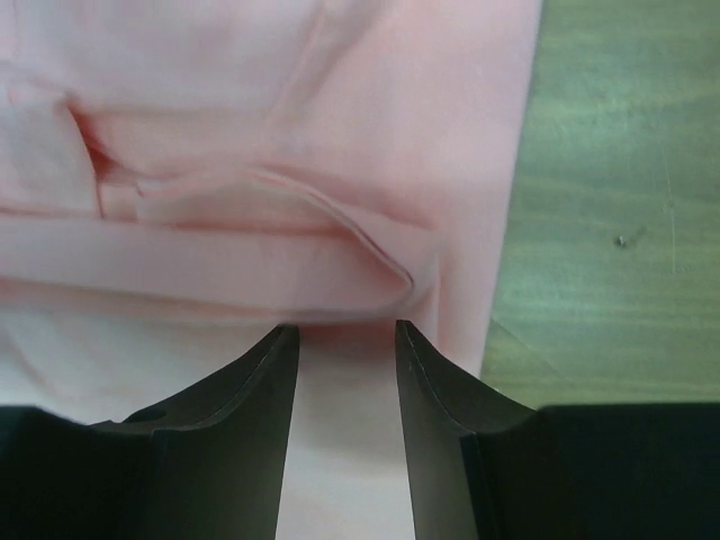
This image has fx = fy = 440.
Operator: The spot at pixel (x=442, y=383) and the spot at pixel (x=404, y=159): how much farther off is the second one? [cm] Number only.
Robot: 6
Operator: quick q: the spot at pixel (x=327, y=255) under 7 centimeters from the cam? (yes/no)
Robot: No.
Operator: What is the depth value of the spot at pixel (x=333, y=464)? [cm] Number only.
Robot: 18
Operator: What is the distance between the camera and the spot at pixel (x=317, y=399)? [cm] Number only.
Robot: 17
